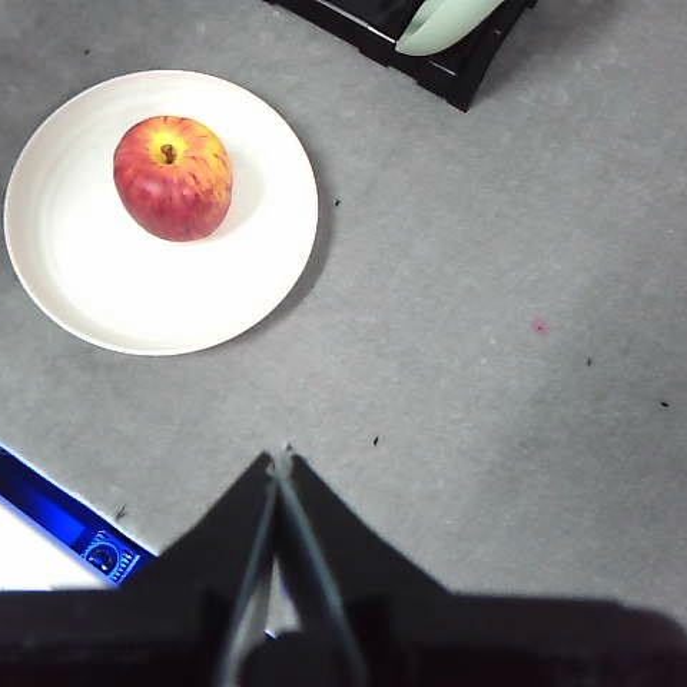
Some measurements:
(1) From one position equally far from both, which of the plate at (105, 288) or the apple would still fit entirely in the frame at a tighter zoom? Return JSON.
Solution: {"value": "the apple"}
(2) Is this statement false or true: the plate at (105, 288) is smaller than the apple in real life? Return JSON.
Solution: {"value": "false"}
